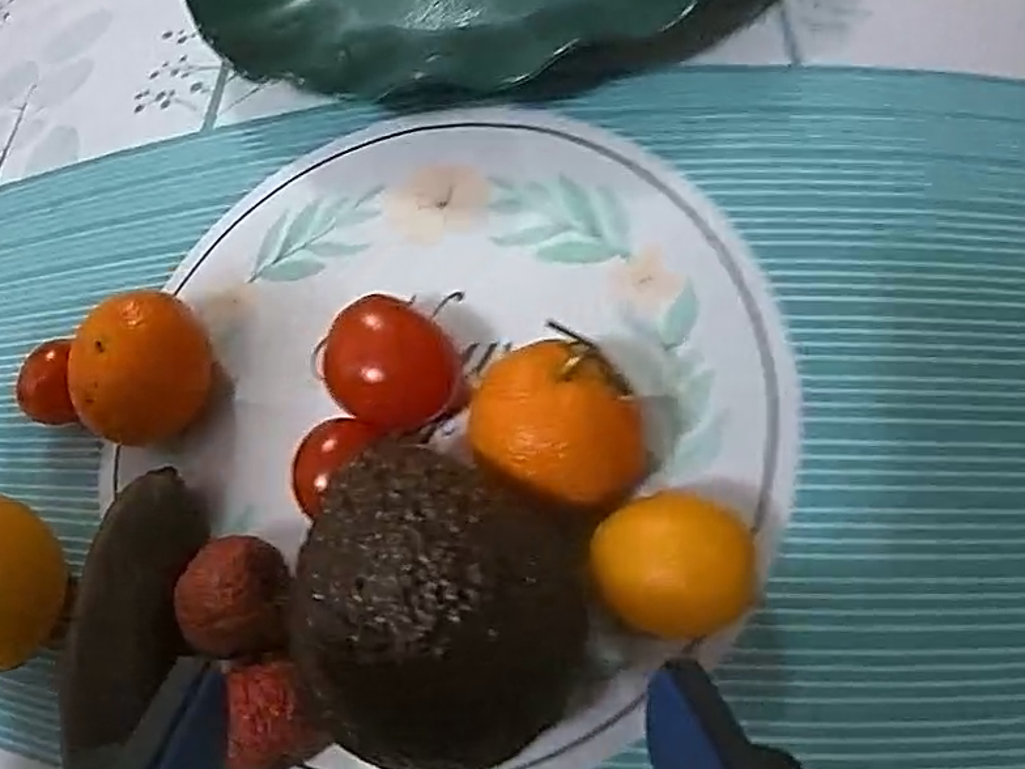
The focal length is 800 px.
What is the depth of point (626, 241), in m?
0.208
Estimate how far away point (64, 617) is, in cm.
23.1
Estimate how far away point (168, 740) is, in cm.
9.3
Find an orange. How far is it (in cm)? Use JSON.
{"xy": [140, 349], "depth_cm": 20.8}
